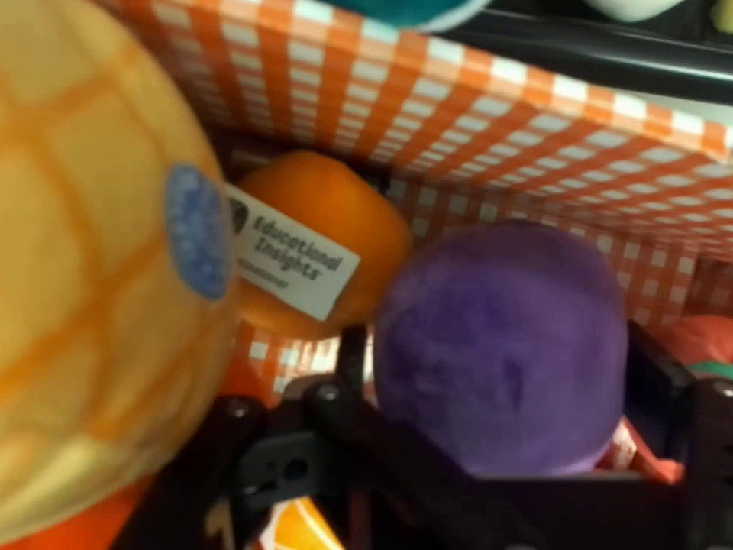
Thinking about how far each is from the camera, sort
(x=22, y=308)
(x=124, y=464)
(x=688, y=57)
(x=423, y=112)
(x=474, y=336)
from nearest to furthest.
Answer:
(x=22, y=308) < (x=124, y=464) < (x=423, y=112) < (x=474, y=336) < (x=688, y=57)

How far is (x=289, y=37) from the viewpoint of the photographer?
0.080 meters

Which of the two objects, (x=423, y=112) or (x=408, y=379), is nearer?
(x=423, y=112)

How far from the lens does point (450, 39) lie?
145 mm

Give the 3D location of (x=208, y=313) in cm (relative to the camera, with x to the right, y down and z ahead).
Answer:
(-2.4, 0.6, 8.6)

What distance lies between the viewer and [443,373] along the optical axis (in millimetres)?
123

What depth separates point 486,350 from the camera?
0.121m

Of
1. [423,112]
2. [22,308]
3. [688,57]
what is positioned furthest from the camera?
[688,57]

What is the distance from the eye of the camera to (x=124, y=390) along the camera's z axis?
71 mm

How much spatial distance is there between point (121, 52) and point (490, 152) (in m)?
0.074

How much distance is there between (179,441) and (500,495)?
5.3 centimetres

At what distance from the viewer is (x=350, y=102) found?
4.15 inches

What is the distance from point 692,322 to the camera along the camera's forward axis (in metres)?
0.160

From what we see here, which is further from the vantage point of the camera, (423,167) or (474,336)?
(423,167)

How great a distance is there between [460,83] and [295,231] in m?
0.060

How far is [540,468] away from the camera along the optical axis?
122mm

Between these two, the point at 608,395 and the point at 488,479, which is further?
the point at 608,395

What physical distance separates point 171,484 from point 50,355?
0.041 m

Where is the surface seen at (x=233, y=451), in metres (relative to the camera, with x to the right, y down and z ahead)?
(-0.023, 0.031, 0.099)

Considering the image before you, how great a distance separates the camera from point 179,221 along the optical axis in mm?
77

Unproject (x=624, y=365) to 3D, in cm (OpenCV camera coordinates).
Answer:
(6.0, 2.1, 13.0)

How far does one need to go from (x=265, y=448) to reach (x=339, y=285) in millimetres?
42

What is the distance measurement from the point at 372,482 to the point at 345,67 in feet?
0.226
